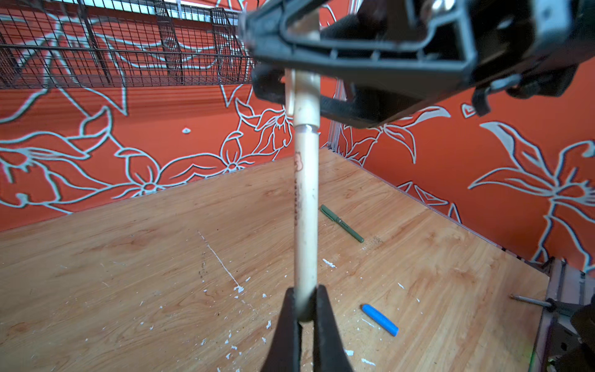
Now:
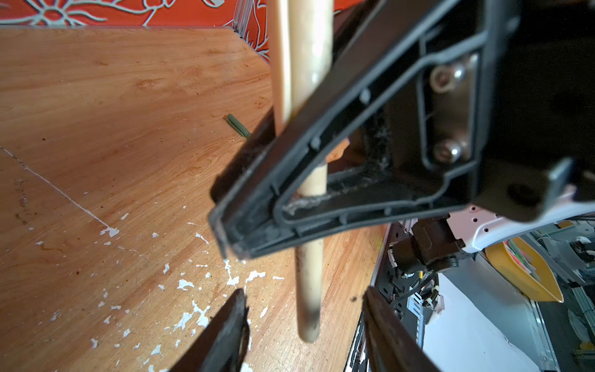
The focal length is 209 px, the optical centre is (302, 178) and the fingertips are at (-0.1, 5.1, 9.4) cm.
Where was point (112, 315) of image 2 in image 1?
[231, 353]
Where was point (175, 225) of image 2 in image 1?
[278, 290]
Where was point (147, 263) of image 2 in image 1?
[257, 317]
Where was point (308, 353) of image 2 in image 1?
out of view
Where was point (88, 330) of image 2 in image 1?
[216, 360]
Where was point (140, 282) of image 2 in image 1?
[251, 332]
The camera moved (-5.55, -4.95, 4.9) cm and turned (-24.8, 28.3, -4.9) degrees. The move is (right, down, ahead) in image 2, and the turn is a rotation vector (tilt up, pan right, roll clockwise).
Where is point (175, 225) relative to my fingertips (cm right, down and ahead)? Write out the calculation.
Same point in image 1: (278, 290)
Lens distortion: small, but non-square pixels can throw off triangulation
Estimated depth ≈ 29.2 cm
Right of the camera ≈ -17.8 cm
Down from the camera ≈ 6.1 cm
From the fingertips = (right, down, depth) - fingertips = (-17.8, 6.1, 29.2) - (-0.1, 5.1, 9.4) = (-17.7, 1.0, 19.8) cm
Is that point where the fingertips would close? no
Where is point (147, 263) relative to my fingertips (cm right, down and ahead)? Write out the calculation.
Same point in image 1: (257, 317)
Lens distortion: small, but non-square pixels can throw off triangulation
Estimated depth ≈ 25.6 cm
Right of the camera ≈ -19.1 cm
Down from the camera ≈ 9.7 cm
From the fingertips = (right, down, depth) - fingertips = (-19.1, 9.7, 25.6) - (-0.1, 5.1, 9.4) = (-19.0, 4.6, 16.2) cm
Is that point where the fingertips would close? no
